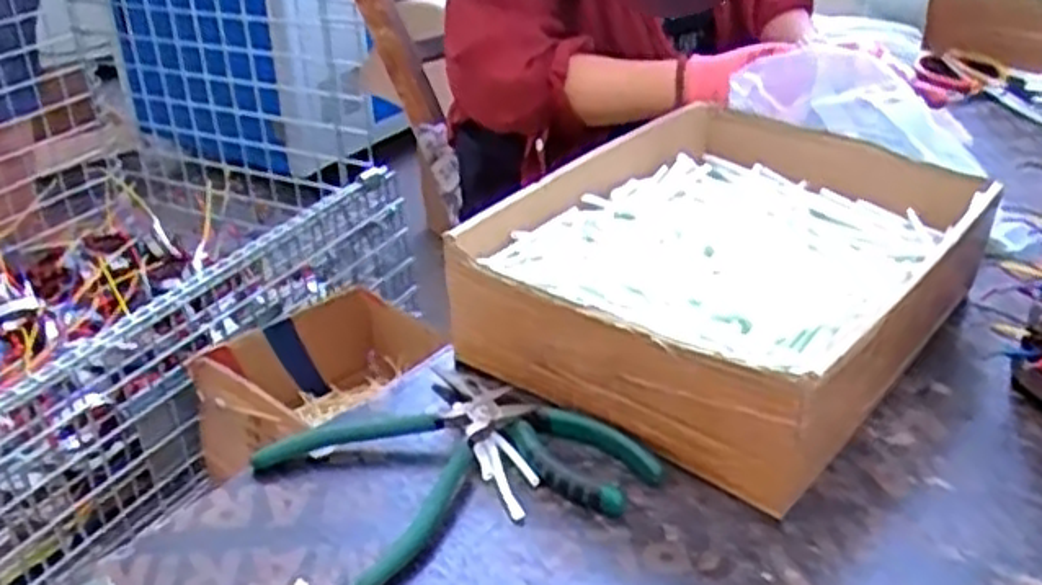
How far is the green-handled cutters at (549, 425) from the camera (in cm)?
55.2
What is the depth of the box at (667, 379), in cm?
64.2
